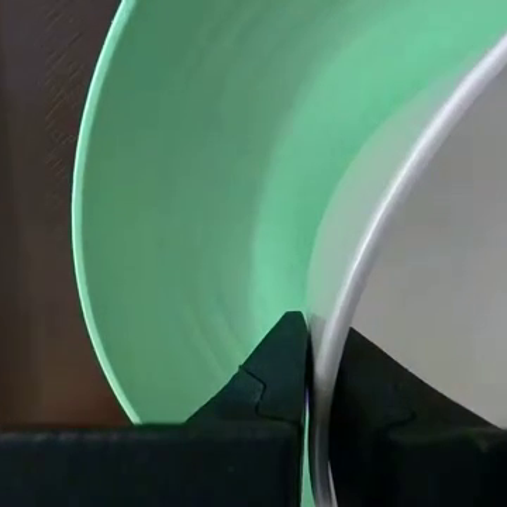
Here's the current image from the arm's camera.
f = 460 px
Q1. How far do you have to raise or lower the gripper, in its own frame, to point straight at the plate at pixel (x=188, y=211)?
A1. up by 21 mm

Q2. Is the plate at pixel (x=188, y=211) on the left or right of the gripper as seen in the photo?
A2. left

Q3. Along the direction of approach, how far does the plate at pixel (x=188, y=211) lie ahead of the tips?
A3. 37 mm

